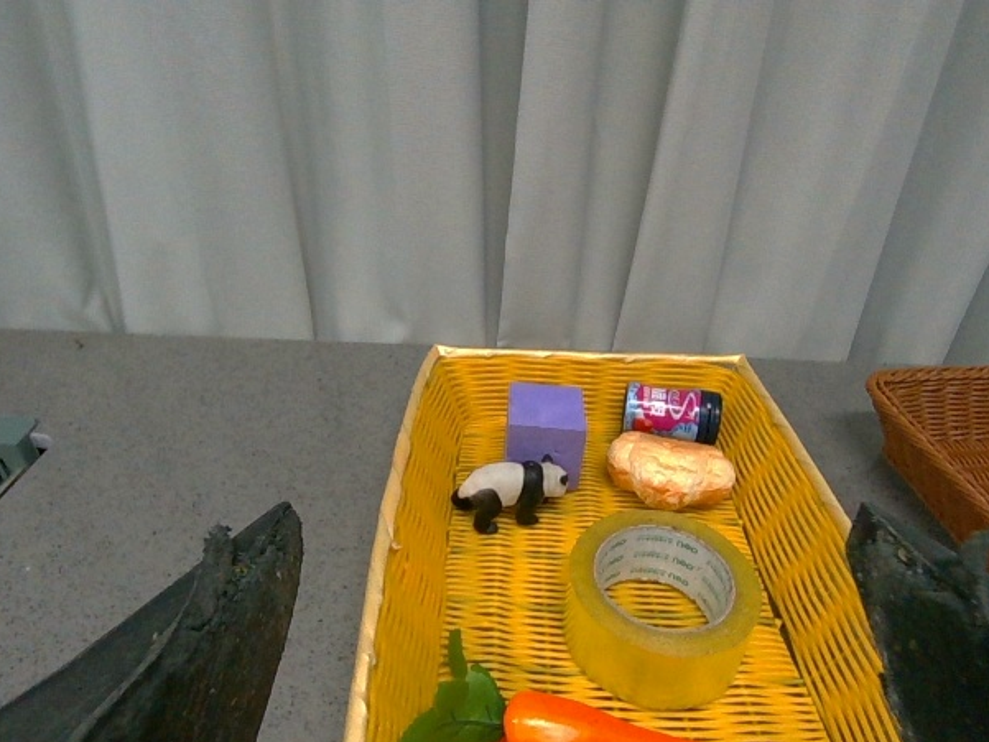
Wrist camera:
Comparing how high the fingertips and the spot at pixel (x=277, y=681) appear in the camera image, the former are higher.
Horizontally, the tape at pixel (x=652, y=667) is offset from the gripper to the right.
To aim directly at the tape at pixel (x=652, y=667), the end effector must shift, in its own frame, down.
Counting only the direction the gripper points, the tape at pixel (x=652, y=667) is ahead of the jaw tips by 15.3 centimetres.
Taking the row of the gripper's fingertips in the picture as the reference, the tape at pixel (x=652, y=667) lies below it.
